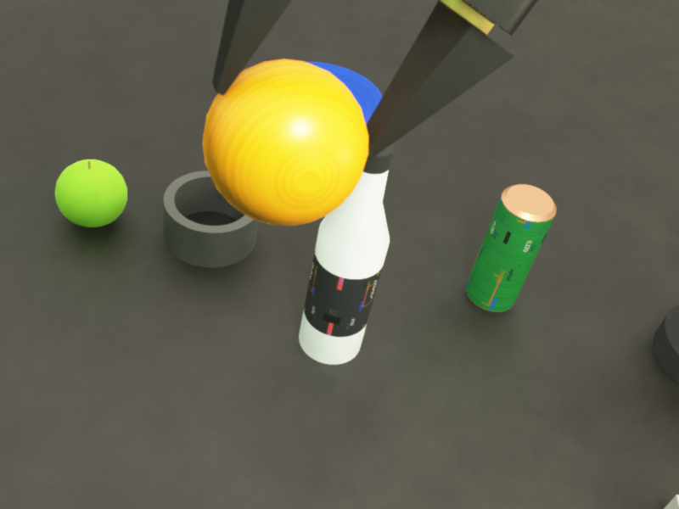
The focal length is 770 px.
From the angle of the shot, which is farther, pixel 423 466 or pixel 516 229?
pixel 516 229

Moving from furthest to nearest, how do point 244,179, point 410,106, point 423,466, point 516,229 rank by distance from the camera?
point 516,229
point 423,466
point 410,106
point 244,179

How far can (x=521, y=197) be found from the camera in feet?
2.389

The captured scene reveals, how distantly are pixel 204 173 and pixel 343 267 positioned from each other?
9.88 inches

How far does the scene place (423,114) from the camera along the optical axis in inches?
13.76

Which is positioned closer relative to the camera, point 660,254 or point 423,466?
point 423,466

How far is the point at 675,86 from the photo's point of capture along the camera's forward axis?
4.026 feet

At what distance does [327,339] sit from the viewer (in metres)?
0.697

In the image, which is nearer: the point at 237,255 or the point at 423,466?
the point at 423,466

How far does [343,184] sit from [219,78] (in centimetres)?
6.7

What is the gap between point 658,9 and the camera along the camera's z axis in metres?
1.438

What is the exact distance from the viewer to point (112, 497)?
59.4 centimetres

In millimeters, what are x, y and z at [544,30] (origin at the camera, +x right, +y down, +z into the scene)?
(344, -377, 1300)

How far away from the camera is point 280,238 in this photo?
83.2 centimetres

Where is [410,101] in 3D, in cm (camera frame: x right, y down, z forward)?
(3.1, -6.8, 34.3)

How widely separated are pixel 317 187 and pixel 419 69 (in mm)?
75

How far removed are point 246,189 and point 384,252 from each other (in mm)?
332

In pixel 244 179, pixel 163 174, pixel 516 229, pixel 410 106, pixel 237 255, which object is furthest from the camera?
pixel 163 174

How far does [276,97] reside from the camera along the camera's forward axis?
1.008ft

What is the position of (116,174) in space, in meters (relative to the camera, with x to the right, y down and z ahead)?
(-0.224, -0.081, 0.780)

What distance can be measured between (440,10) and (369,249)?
300mm

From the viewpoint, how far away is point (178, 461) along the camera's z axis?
0.625m

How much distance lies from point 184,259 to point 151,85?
1.064ft
